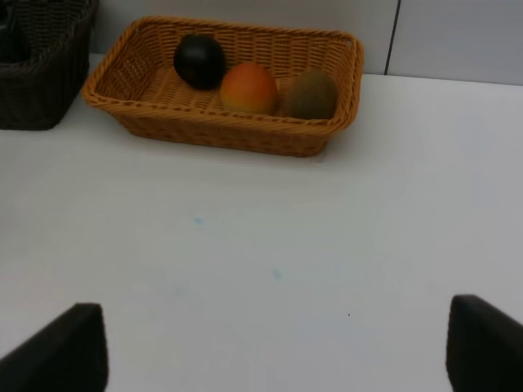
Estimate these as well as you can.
The physical length of the orange basket at (230, 135) comes to roughly 29.7 centimetres.
The depth of the dark basket at (33, 91) is 54.0 centimetres.
Taking depth into account, the dark basket at (33, 91) and the orange basket at (230, 135) are 21.7 centimetres apart.
